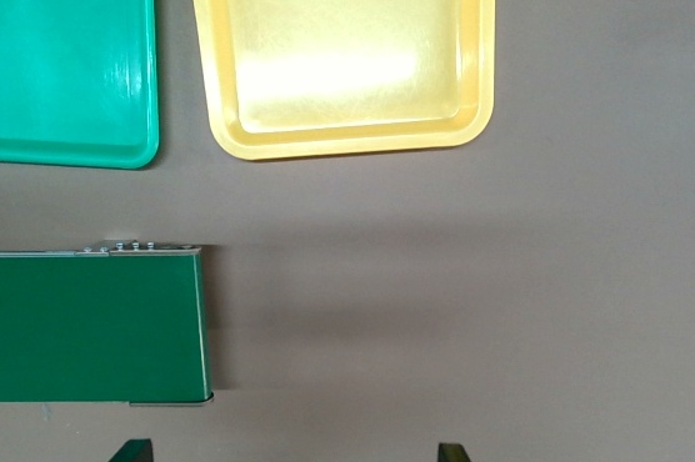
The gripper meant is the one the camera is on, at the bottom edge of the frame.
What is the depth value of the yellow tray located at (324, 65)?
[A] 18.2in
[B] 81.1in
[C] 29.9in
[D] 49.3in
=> [A]
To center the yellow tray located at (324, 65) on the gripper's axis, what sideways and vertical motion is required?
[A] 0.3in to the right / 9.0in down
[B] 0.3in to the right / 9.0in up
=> [B]
